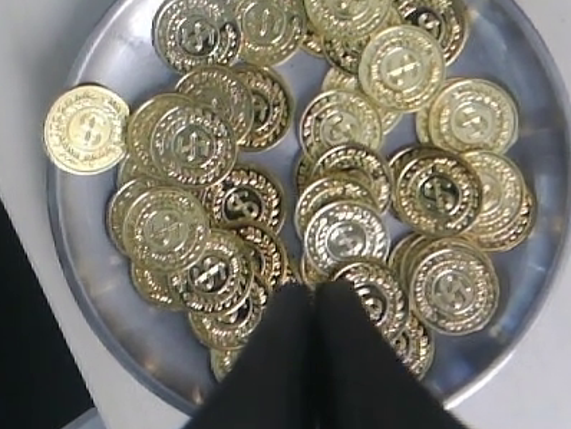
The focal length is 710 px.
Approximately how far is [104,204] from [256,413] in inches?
8.65

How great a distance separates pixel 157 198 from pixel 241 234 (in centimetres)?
3.7

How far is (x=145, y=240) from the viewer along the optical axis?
0.286 m

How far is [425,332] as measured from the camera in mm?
292

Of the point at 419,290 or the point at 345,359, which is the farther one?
the point at 419,290

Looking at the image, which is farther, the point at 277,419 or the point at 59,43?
the point at 59,43

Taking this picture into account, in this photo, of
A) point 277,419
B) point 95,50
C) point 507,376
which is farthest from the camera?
point 507,376

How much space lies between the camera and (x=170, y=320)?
0.294 m

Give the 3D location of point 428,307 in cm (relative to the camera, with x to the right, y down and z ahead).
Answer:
(5.7, 3.7, 28.9)

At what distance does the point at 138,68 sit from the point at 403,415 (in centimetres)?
22.8

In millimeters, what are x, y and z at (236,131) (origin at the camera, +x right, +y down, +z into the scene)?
(-20, -34, 284)

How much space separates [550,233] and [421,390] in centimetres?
21.8

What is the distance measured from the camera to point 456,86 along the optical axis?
0.278 metres

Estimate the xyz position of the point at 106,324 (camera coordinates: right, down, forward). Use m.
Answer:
(-0.070, 0.043, 0.288)

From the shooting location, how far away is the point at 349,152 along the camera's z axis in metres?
0.283

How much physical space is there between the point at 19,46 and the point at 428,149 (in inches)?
6.69

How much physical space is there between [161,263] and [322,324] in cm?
19.4

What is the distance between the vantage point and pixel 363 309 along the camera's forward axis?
10.6 cm

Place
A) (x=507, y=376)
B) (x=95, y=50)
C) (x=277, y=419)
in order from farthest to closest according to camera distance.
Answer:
1. (x=507, y=376)
2. (x=95, y=50)
3. (x=277, y=419)

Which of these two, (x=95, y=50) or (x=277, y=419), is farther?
(x=95, y=50)

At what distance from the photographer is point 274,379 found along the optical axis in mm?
88

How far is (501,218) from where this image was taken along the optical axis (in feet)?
0.926

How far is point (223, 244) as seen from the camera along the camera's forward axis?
0.945 feet
